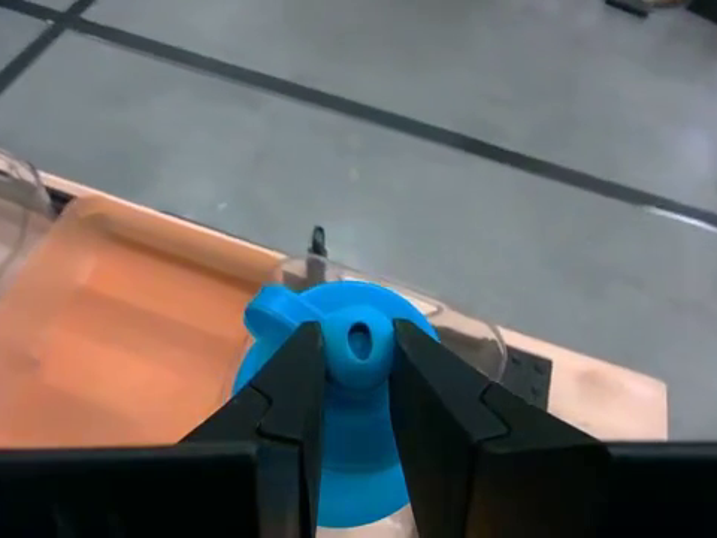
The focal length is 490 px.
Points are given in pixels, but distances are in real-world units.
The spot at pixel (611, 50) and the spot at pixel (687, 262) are 1.0 metres apart.
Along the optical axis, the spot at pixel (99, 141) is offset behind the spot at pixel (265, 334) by 1.4 metres.
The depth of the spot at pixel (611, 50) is 2.1 metres.
